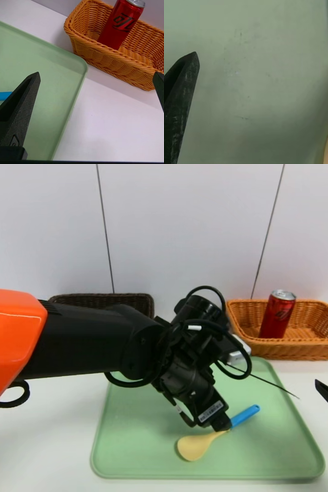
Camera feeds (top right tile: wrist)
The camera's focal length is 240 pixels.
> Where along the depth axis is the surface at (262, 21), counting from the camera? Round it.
about 16 cm
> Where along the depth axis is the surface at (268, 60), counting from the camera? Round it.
about 16 cm
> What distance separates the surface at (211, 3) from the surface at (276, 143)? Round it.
about 10 cm
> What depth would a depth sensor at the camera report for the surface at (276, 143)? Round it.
about 16 cm
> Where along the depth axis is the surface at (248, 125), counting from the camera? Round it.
about 17 cm
